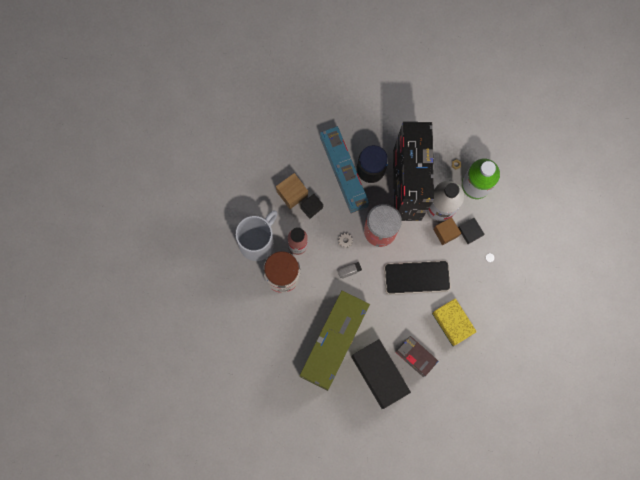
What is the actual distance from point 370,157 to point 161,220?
0.485 metres

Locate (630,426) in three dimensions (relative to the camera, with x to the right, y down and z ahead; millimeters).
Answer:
(670, 402, 2084)

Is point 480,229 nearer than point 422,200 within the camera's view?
No

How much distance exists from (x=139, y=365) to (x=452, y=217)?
0.763 metres

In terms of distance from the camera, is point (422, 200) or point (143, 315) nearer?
point (422, 200)

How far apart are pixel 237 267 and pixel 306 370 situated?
0.286 meters

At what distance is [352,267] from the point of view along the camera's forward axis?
83.55 inches

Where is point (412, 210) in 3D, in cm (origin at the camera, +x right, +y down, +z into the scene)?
(19.7, -6.3, 205.7)

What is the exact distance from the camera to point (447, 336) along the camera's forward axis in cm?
209.9

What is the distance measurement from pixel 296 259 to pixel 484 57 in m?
0.660

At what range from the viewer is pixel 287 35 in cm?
224.0

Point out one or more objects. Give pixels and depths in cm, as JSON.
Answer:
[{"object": "box", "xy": [417, 356], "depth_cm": 205.7}]

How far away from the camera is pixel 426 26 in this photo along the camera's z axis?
88.61 inches

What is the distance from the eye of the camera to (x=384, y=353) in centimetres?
203.3

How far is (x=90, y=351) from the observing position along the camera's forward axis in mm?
2091

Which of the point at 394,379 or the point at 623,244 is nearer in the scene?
the point at 394,379

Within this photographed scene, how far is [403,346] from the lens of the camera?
2.060 m

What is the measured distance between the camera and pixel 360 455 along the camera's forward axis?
2061mm
